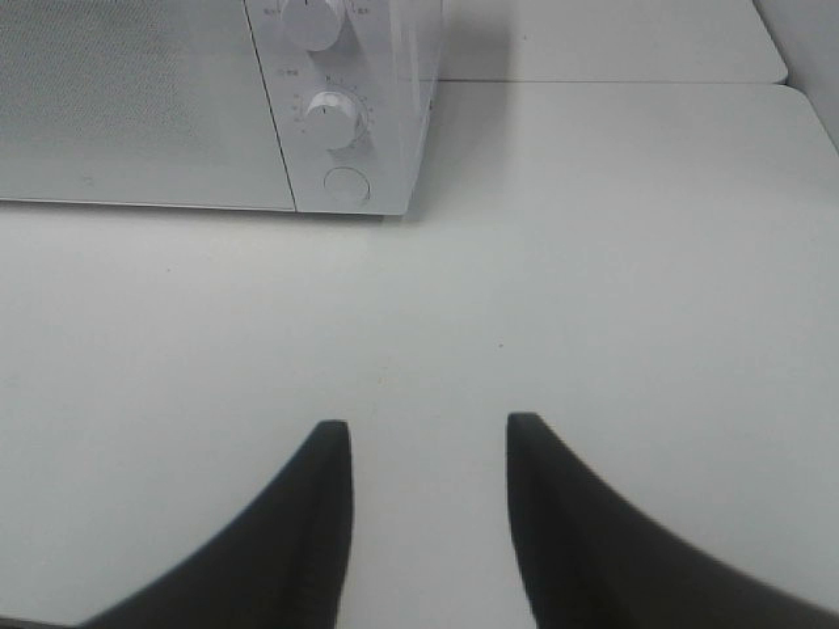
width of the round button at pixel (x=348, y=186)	4 centimetres.
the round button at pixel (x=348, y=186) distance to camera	51 centimetres.
